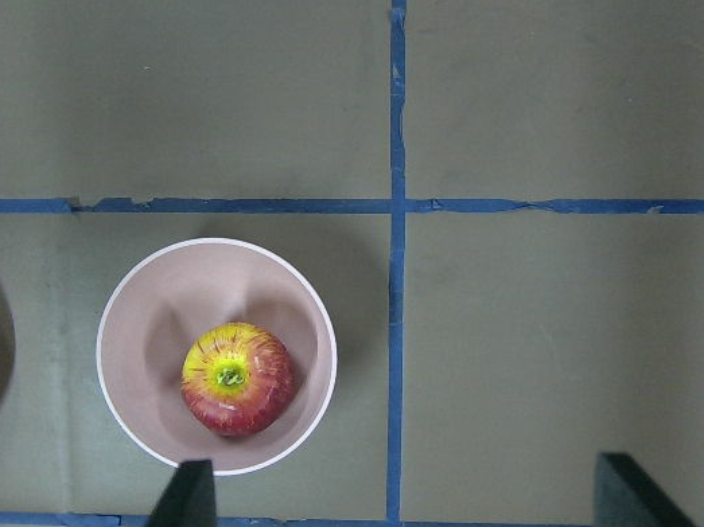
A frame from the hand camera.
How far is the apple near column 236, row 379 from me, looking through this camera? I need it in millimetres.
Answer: 390 millimetres.
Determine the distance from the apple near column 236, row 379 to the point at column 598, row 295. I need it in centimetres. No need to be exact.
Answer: 26 centimetres.
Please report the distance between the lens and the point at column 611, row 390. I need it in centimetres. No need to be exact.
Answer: 45 centimetres.
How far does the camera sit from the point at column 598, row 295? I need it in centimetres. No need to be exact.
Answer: 44 centimetres.
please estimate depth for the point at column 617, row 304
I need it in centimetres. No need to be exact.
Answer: 44 centimetres.
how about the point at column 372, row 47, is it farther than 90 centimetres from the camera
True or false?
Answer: False.
